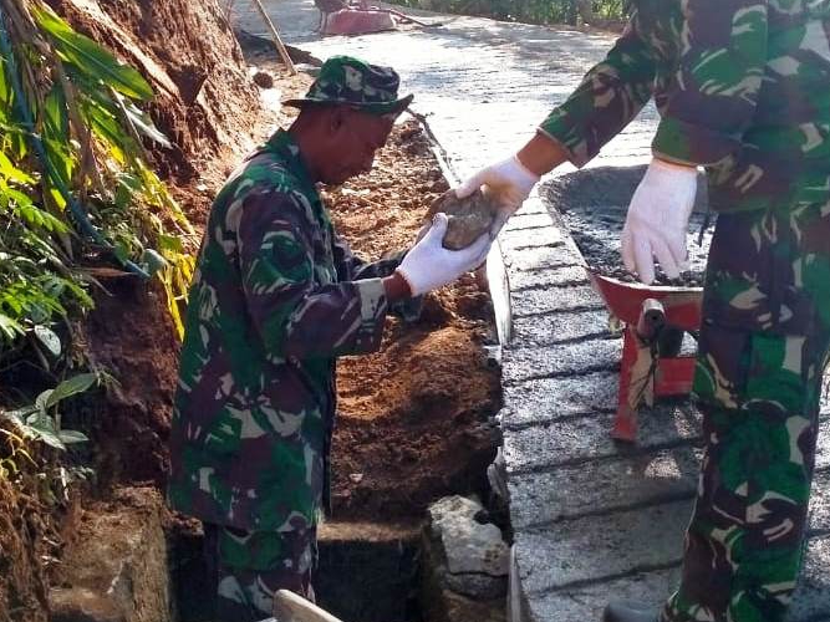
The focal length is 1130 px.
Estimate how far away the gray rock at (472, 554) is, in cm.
315.4
